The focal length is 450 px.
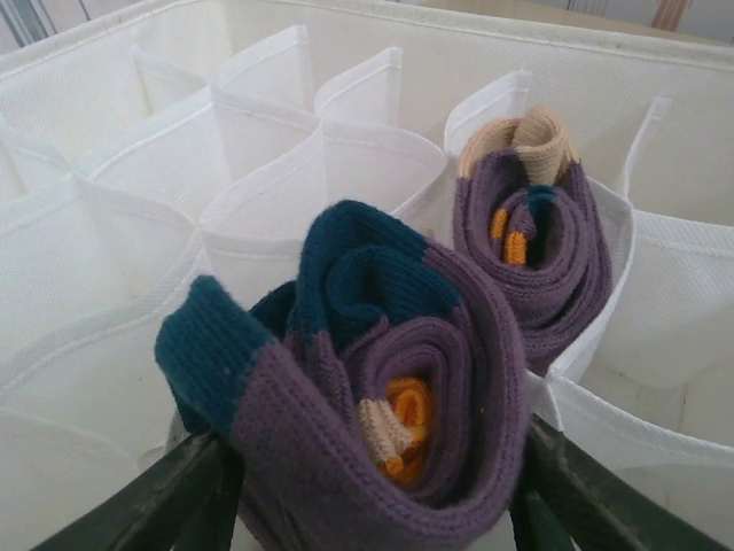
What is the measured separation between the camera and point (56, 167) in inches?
7.44

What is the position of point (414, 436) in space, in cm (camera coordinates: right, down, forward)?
(1.0, 3.2, 8.7)

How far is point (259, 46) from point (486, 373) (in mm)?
229

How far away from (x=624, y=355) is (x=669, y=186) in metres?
0.081

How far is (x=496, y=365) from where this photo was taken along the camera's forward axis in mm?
89

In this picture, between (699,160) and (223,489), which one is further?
(699,160)

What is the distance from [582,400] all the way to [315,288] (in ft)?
0.226

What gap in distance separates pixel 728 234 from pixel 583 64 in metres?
0.098

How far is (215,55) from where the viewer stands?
0.933ft

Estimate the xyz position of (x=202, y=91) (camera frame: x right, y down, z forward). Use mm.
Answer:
(-79, -90, 220)

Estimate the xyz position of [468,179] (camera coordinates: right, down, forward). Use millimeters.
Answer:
(33, -29, 140)

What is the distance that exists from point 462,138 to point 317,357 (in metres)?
0.127

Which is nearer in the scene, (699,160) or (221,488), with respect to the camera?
(221,488)

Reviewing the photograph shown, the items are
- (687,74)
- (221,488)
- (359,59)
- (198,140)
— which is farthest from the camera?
(359,59)

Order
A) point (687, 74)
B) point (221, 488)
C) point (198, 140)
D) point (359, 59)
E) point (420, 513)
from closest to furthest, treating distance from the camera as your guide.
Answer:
point (420, 513)
point (221, 488)
point (687, 74)
point (198, 140)
point (359, 59)

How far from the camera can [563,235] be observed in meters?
0.124

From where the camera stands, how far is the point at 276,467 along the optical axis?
0.219 feet

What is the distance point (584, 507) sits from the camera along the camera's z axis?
6.1 centimetres

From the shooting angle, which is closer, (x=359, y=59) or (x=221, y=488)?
(x=221, y=488)

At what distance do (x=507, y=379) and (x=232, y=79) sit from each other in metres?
0.210

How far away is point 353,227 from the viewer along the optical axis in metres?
0.111

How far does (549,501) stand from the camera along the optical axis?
0.071 meters

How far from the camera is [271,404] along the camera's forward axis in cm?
6.8
